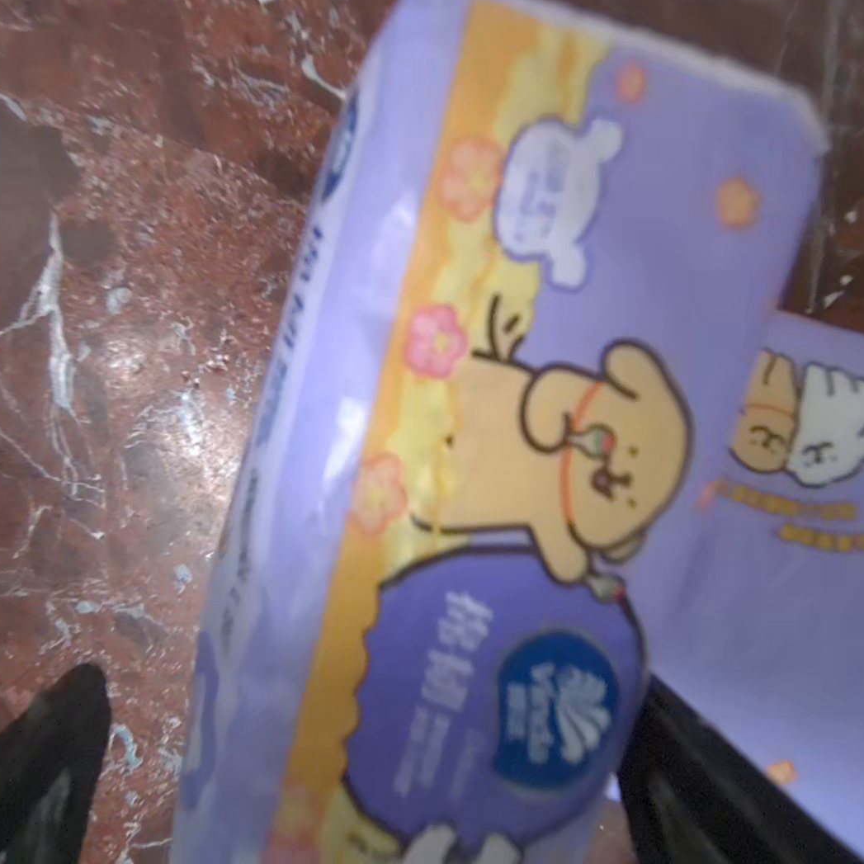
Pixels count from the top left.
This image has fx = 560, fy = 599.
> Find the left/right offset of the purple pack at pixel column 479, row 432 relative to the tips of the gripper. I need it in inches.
0.5 in right
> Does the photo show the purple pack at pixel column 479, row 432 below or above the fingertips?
above
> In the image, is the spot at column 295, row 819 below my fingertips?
yes
